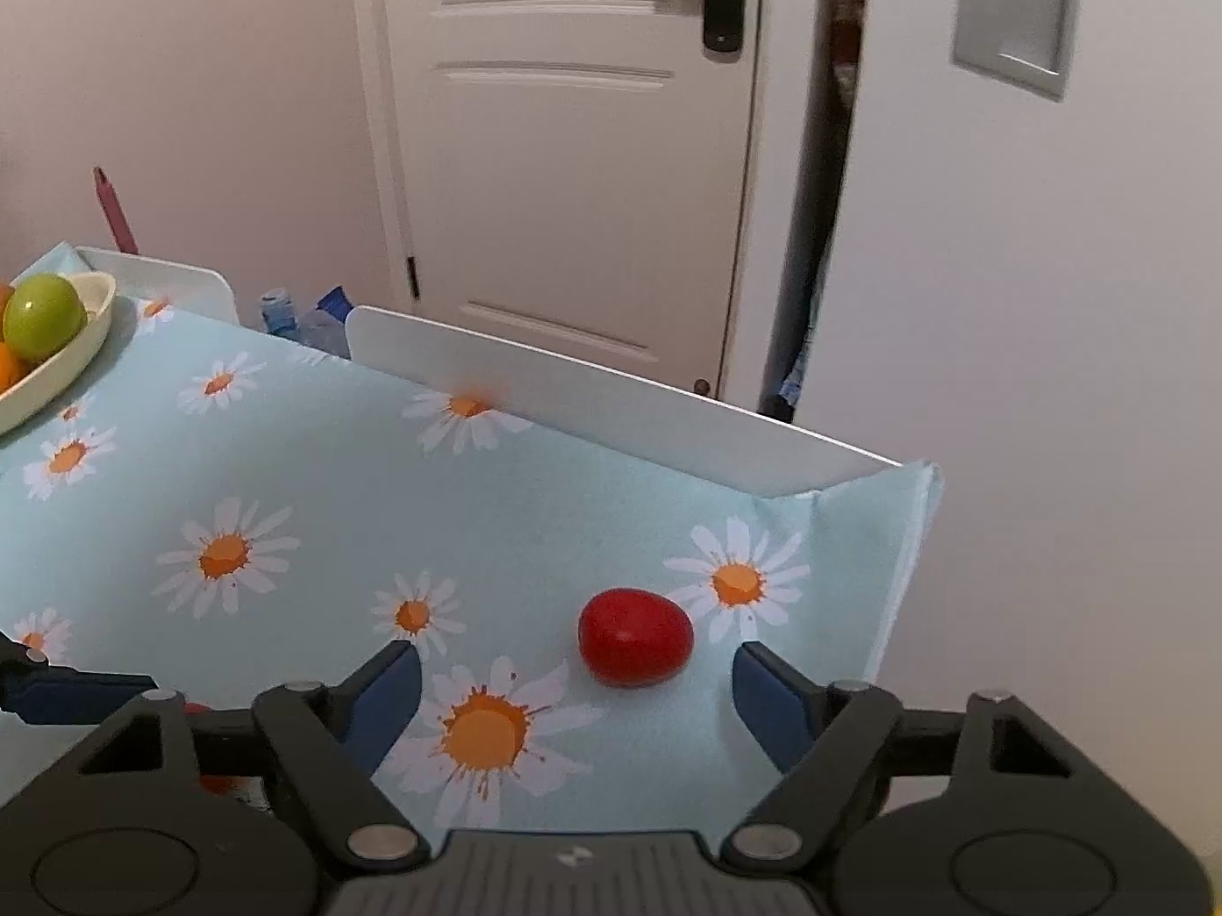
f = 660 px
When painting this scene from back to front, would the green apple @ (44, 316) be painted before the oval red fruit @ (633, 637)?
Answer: yes
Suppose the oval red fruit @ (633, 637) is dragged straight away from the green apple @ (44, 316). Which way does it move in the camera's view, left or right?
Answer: right
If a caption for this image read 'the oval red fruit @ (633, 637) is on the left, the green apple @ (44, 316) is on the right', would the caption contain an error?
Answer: yes
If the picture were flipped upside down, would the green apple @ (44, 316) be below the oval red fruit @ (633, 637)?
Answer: yes
